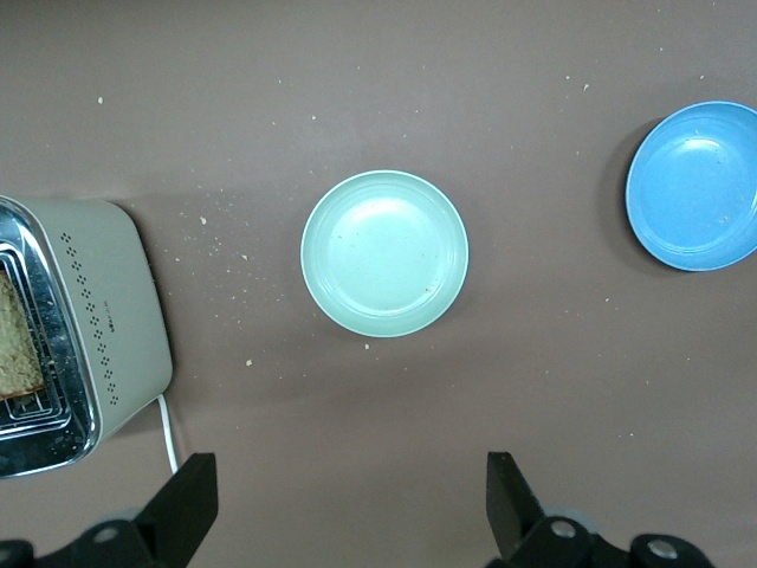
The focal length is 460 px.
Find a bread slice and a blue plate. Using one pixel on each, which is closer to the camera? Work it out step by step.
Bread slice: at (19, 363), depth ≈ 38.5 cm
Blue plate: at (692, 174), depth ≈ 54.8 cm
Compare the depths: 38.5 < 54.8
Closer to the camera: bread slice
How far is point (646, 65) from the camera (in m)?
0.54
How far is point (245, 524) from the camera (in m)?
0.62
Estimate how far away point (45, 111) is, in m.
0.53
